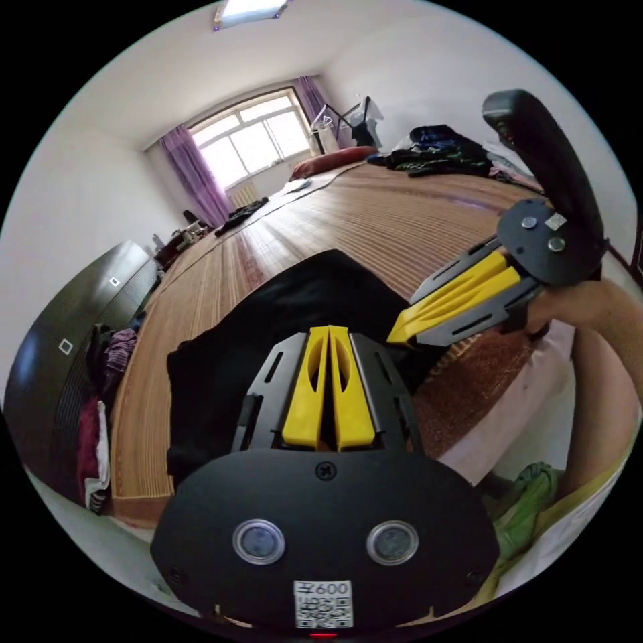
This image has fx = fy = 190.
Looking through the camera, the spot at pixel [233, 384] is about 26.4 centimetres away.
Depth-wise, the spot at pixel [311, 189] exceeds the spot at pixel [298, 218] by 37.6 centimetres.
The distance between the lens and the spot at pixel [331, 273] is 32.3 centimetres.
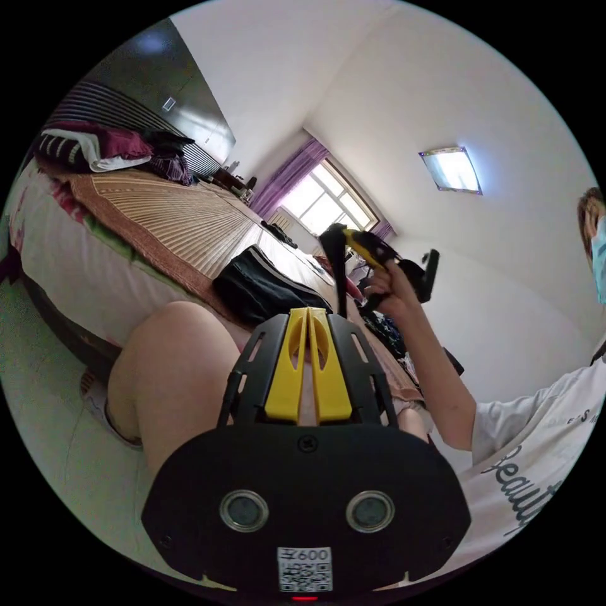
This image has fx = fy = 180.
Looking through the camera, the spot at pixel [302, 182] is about 492.5 centimetres away.
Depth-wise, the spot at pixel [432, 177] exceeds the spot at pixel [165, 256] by 233.9 centimetres.
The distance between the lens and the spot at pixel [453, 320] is 330.4 centimetres.
